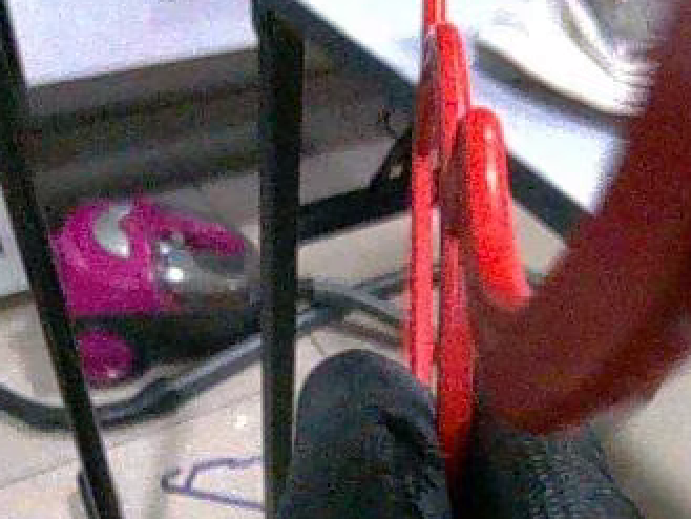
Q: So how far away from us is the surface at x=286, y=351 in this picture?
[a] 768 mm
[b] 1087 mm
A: [a]
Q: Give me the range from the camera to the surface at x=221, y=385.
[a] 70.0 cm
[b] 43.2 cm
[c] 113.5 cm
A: [c]
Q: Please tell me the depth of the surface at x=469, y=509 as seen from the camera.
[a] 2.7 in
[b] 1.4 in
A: [a]
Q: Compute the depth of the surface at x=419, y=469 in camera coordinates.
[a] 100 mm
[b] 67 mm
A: [b]
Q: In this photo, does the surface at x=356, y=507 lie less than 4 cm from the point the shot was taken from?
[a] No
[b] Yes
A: [a]
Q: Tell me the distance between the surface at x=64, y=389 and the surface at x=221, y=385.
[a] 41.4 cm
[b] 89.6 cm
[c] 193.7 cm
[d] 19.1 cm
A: [a]
